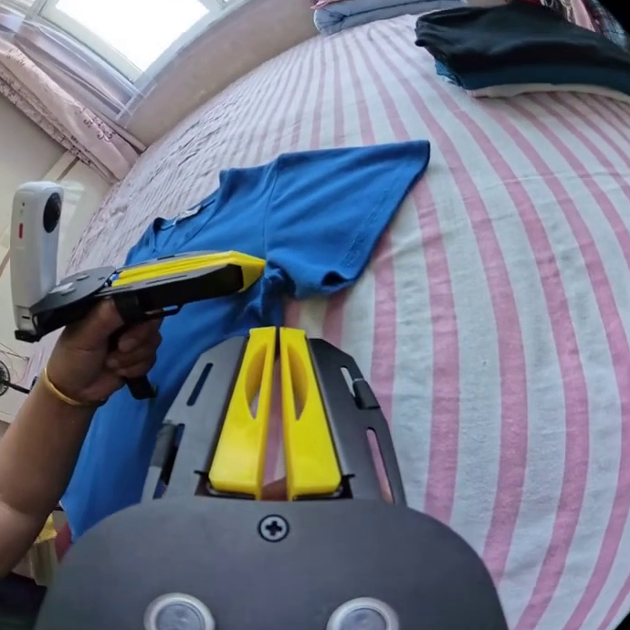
camera to the spot at (95, 453) distance pls
No need to be exact. Tell me briefly.
The spot at (95, 453) lies at roughly 36cm from the camera.
Does the spot at (151, 226) appear deeper in the image than the spot at (328, 535)?
Yep.
What is the distance between the camera and the spot at (260, 237)? No need to be exact. Answer in a sentence.
The distance from the camera to the spot at (260, 237) comes out to 36cm.
Camera-to-spot at (449, 331) range? No need to be exact. Tell me briefly.
The spot at (449, 331) sits 20cm from the camera.
